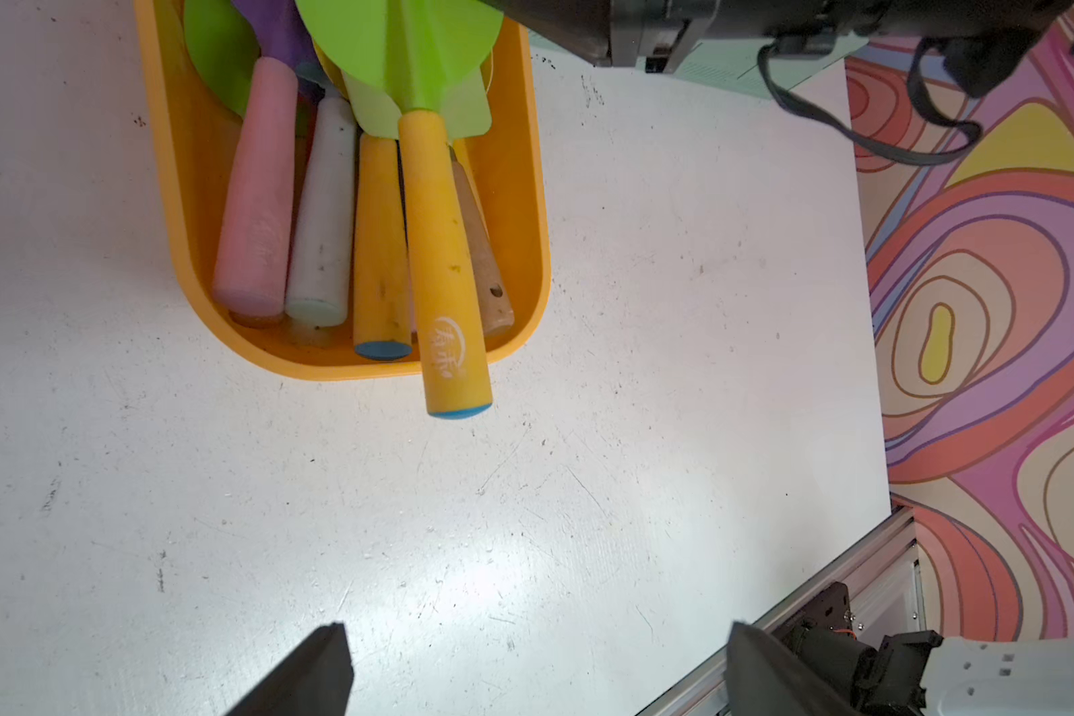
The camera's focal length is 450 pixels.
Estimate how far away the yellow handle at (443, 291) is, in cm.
15.4
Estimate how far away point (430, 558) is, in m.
0.28
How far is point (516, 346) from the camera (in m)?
0.23
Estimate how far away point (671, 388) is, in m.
0.39
